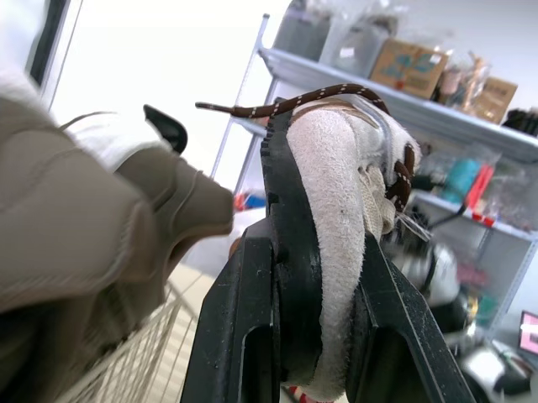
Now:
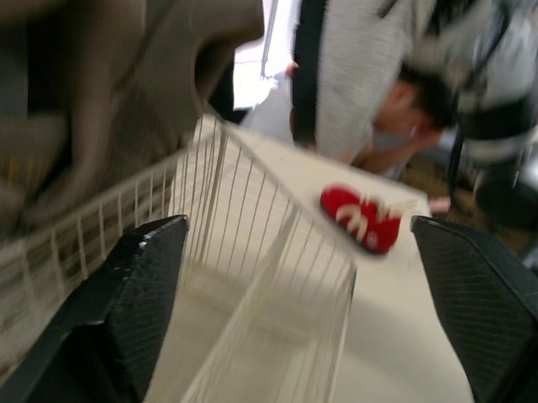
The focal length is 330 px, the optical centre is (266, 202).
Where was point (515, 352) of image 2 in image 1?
on the gripper
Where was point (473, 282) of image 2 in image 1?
on the gripper
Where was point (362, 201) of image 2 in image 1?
hidden
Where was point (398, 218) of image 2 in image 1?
hidden
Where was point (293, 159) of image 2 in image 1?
hidden
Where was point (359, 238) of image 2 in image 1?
[297, 396]
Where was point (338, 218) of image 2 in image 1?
hidden
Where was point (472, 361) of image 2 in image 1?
on the gripper
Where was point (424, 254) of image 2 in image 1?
on the gripper
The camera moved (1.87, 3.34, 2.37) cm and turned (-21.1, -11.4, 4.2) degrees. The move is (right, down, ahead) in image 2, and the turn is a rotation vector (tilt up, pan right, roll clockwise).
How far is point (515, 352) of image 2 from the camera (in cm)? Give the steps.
Match in image 1: it moves with the camera, so can't triangulate
Depth by eye ≈ 5.8 cm
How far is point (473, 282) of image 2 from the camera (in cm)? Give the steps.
Match in image 1: it moves with the camera, so can't triangulate
Depth by eye ≈ 6.9 cm
